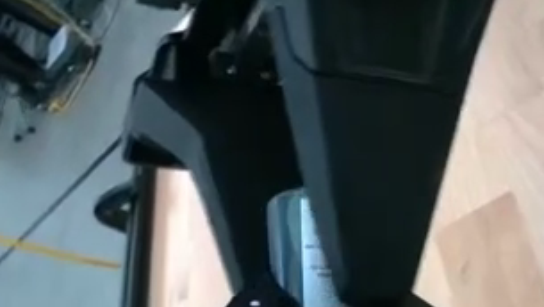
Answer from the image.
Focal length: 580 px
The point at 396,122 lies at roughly 3.7 in from the camera.
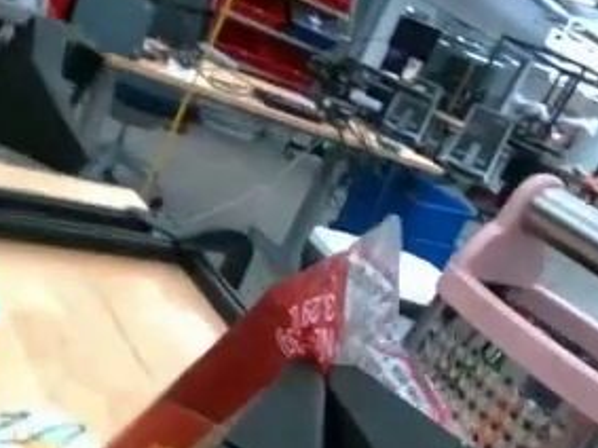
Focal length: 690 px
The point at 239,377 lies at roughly 4.2 in from the camera.
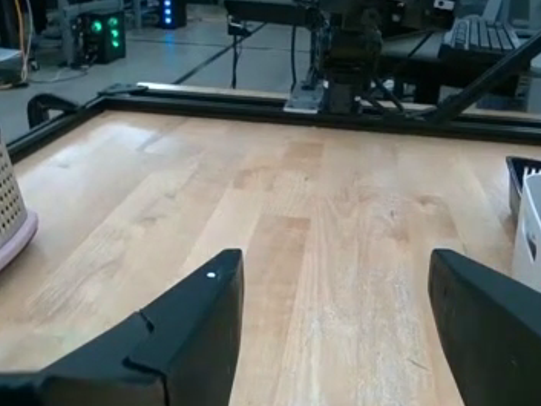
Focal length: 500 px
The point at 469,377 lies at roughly 3.5 in from the camera.
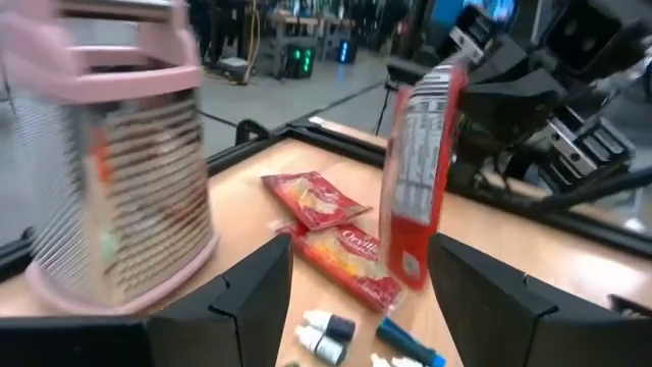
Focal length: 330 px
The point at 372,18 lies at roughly 191.4 in from the camera.
